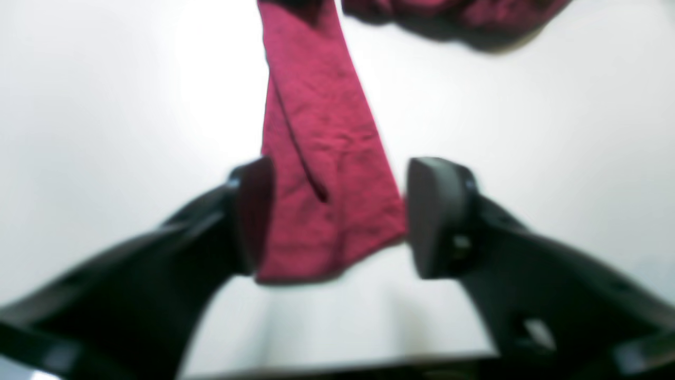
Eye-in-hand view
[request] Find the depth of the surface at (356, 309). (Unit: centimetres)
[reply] 16 centimetres.
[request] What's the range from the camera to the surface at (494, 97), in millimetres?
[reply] Somewhere near 209 millimetres.
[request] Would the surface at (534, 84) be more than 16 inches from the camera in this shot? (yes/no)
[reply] no
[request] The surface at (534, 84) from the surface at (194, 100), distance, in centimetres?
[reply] My estimate is 24 centimetres.
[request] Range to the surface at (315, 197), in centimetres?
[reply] 17 centimetres or so.
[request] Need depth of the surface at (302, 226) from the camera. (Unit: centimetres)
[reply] 16 centimetres.
